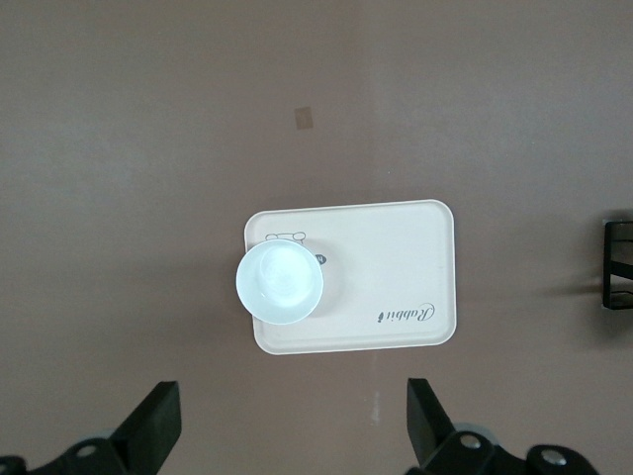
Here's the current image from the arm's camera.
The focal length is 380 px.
Prompt: Move the jaws to point at the tray at x=386, y=254: how far each way?
Response: Centering the claw on the tray at x=386, y=254 means moving it 10.8 cm right and 0.7 cm up.

Prompt: How far forward must the end effector still travel before its fingertips come level with the tray at x=386, y=254?
Response: The approach depth from the fingertips to the tray at x=386, y=254 is about 40.8 cm.

